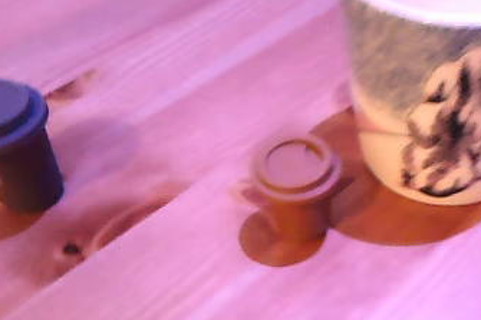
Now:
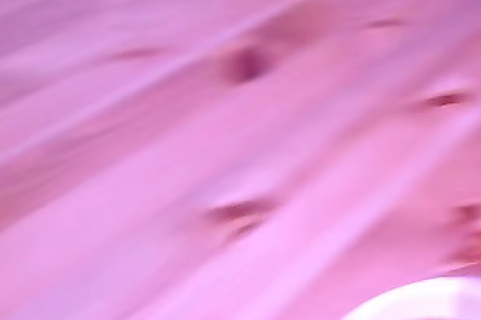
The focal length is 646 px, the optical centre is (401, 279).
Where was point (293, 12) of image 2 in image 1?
out of view
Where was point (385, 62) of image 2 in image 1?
out of view
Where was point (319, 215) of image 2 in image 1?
out of view
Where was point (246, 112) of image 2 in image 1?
out of view
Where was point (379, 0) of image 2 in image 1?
out of view
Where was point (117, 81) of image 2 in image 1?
out of view
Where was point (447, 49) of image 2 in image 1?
out of view
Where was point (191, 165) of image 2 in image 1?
out of view
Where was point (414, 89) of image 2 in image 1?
out of view
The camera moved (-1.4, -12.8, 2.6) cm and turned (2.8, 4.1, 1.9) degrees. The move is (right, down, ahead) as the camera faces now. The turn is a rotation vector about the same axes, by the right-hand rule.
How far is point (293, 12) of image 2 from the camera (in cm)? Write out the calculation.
In image 1: out of view, so can't triangulate
Depth ≈ 48.5 cm
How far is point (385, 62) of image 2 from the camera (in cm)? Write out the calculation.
In image 1: out of view, so can't triangulate
Depth ≈ 44.8 cm
